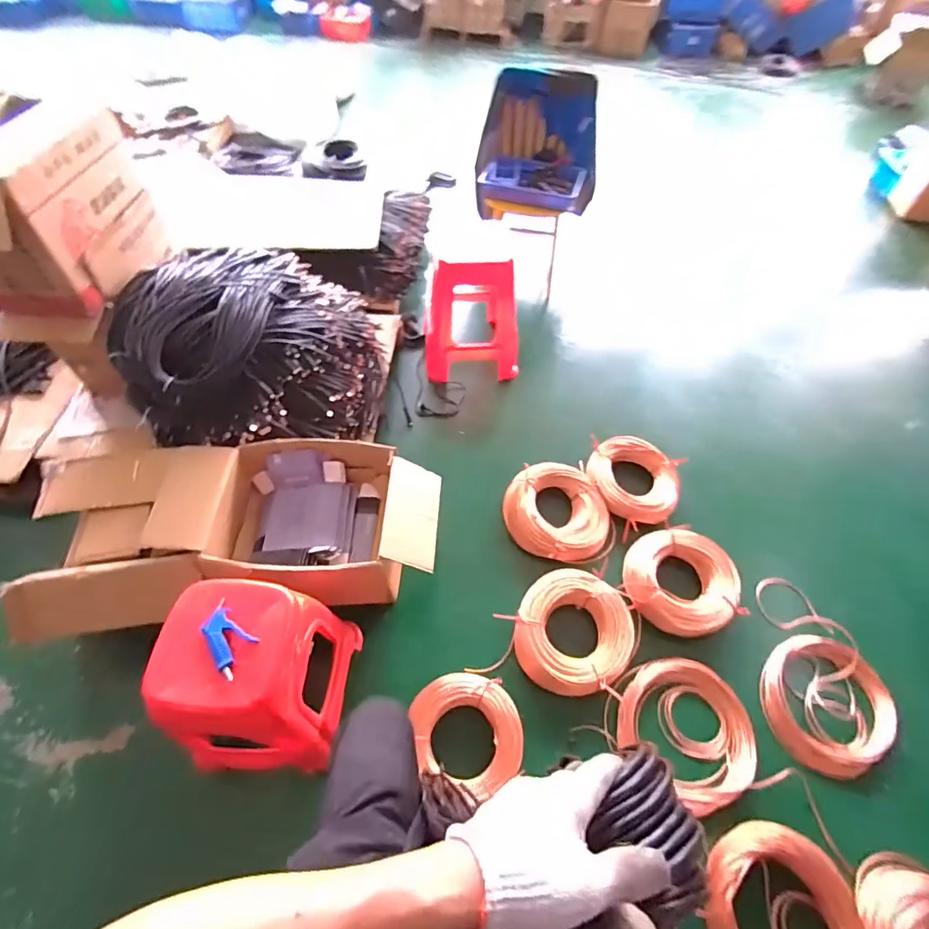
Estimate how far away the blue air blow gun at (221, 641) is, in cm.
105.8
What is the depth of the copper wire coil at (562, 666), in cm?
156.9
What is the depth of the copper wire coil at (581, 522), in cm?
177.8
